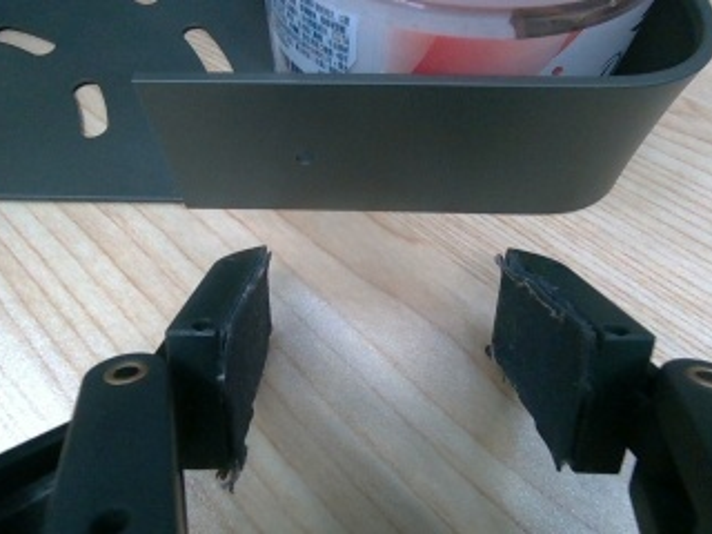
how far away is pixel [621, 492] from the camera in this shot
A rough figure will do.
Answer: 10 centimeters from the camera.
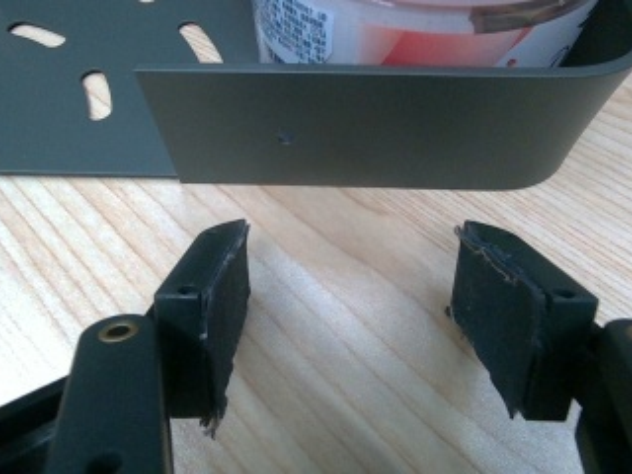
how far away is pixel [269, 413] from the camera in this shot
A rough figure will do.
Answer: 10 centimeters from the camera.
